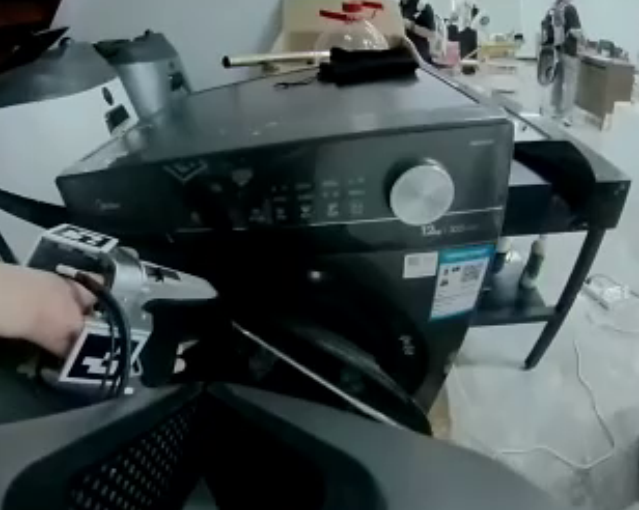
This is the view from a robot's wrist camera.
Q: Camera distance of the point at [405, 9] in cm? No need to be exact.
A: 245 centimeters
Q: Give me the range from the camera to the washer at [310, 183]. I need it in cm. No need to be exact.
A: 32 centimeters
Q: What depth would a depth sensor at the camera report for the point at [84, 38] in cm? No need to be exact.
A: 120 centimeters
